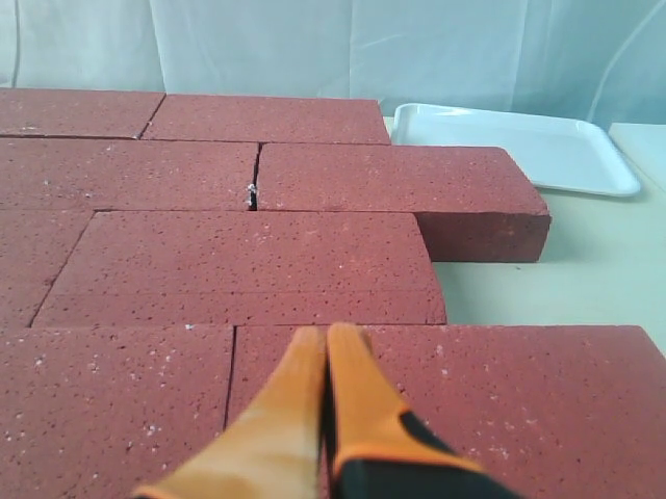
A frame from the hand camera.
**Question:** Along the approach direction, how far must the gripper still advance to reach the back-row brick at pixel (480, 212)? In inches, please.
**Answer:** 10.8in.

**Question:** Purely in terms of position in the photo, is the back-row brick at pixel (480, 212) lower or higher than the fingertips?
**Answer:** Higher.

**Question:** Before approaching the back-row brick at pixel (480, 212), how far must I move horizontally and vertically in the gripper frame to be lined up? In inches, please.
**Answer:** Right 4.7in, down 2.2in.

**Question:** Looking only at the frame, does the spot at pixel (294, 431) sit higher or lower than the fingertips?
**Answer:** Lower.

